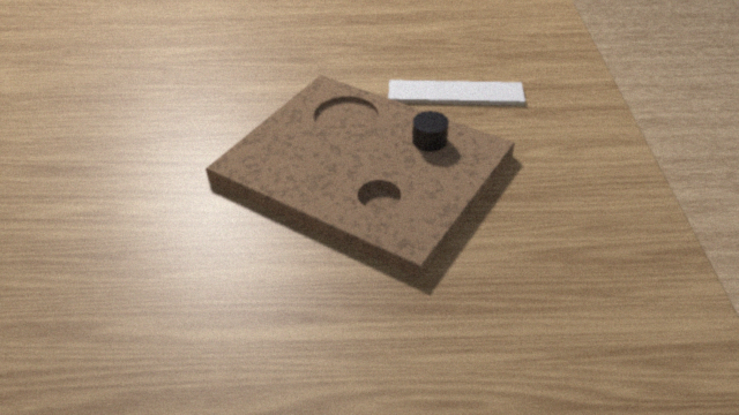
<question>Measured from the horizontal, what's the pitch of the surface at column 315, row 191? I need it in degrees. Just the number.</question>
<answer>0</answer>
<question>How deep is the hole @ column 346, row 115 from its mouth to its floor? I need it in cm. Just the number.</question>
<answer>0.3</answer>
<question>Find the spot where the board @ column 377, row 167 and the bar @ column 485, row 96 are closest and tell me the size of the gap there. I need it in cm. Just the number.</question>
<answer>0.8</answer>
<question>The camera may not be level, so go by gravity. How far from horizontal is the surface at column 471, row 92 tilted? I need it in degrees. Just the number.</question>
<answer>0</answer>
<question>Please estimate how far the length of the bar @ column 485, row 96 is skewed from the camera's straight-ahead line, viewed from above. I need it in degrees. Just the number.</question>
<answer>86</answer>
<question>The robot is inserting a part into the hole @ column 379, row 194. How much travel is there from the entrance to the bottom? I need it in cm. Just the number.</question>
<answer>0.7</answer>
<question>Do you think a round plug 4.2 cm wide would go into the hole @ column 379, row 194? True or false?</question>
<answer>false</answer>
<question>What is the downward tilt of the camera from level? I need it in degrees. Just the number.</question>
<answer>44</answer>
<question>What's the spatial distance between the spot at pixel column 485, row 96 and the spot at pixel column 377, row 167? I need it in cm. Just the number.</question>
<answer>10.3</answer>
